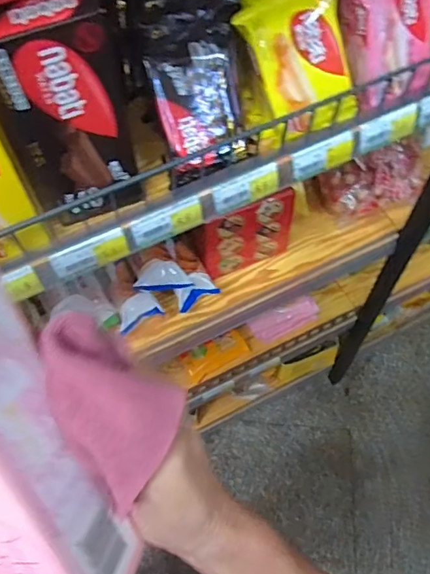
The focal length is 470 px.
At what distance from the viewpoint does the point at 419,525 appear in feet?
3.932

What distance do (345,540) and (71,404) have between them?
1.240 meters

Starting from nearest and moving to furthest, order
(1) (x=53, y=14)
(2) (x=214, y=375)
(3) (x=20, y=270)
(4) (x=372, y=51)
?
(1) (x=53, y=14), (3) (x=20, y=270), (4) (x=372, y=51), (2) (x=214, y=375)

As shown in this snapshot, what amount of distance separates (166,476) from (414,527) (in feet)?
4.124

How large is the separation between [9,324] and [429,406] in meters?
1.426

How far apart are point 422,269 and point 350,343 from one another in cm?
26.6

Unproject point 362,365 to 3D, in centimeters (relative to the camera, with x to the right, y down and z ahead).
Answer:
(45.3, 24.5, 144.3)

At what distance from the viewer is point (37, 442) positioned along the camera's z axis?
0.192 metres

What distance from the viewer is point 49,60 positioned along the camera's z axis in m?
0.349

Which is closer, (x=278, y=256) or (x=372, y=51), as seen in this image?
(x=372, y=51)

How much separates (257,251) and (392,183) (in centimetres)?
25.9

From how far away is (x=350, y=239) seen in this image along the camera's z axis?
0.835 metres

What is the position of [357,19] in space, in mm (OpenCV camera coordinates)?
(149, -278, 523)

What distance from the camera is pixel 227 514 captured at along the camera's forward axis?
0.774 ft

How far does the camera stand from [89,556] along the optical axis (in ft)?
0.682

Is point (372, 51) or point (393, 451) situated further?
point (393, 451)

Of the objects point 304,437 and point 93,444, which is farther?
point 304,437

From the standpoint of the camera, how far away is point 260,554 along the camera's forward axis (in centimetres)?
23.8

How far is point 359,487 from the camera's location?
4.140 ft

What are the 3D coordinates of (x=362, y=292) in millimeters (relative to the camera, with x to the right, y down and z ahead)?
(343, 17, 1107)

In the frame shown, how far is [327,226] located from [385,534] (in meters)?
0.858

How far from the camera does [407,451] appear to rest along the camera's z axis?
1.308 m

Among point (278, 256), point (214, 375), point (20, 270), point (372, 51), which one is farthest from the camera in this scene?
point (214, 375)
